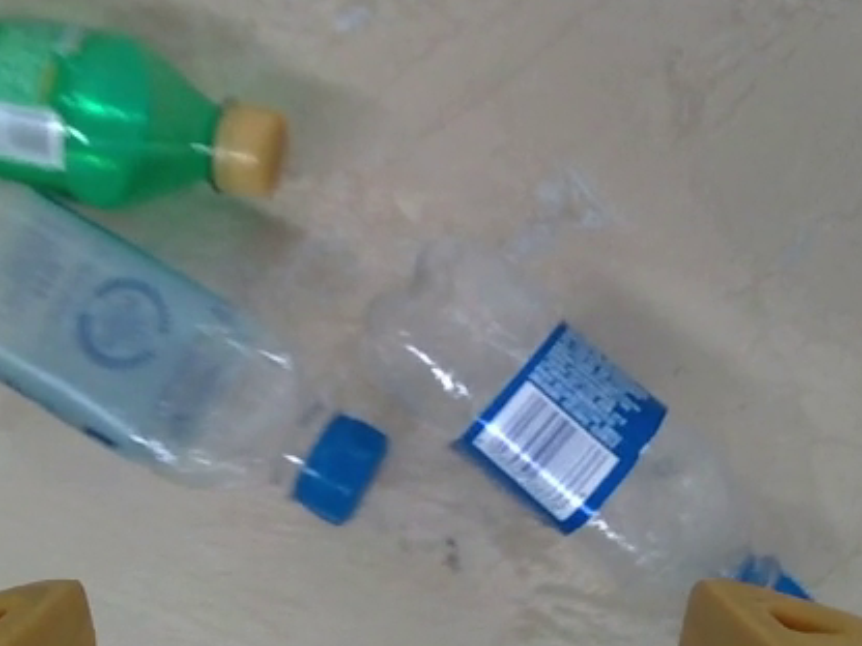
1. Find: distance between gripper tips and the bottle near (56,106).
(1) 0.219 meters
(2) 0.153 meters
1
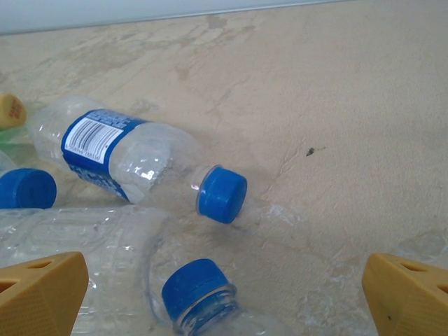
2. Find: distance between gripper tips and the yellow cap near (12,112).
(1) 0.253 meters
(2) 0.128 meters
1
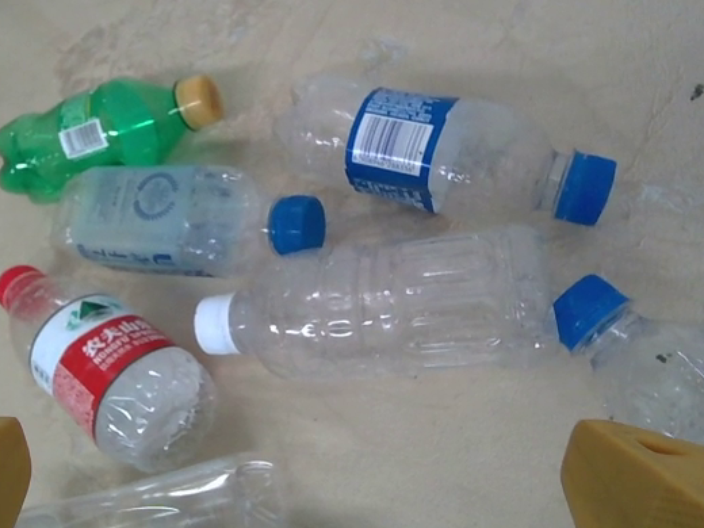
3. Find: distance between gripper tips and the Pocari bottle near (458,159).
(1) 0.172 meters
(2) 0.100 meters
1
